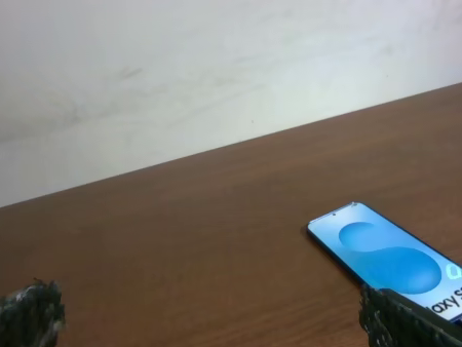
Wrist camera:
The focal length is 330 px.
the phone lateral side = Right
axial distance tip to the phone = 17.0 centimeters
